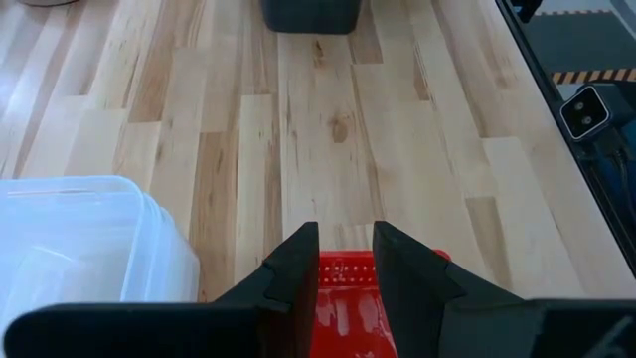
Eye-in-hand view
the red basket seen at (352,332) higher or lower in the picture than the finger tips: Lower.
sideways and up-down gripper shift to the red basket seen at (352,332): Right 2 centimeters, then down 15 centimeters.
